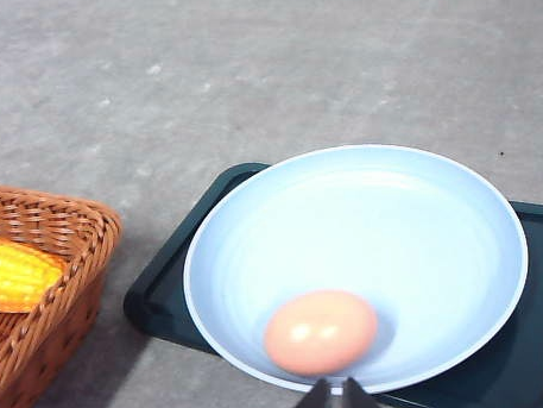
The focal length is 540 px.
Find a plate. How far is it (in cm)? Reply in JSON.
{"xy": [397, 225], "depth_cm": 35.4}
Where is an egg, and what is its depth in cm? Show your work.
Location: (320, 331)
Endpoints: (265, 333), (376, 333)
Apparent size = 376 - 265 = 111 px
True size ≈ 5.6 cm
Depth = focal length · true size / apparent size = 540 · 5.6 / 111 = 27.2 cm
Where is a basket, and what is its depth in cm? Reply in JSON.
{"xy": [6, 356], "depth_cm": 25.3}
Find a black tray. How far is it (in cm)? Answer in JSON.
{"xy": [512, 391], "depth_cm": 27.2}
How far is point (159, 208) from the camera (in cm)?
41.3
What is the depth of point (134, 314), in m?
0.334
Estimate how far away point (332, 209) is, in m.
0.370
